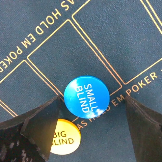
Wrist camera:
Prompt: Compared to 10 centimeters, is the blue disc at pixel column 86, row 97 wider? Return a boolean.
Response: false

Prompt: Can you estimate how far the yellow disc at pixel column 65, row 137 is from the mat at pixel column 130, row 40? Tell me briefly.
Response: 13.5 centimeters

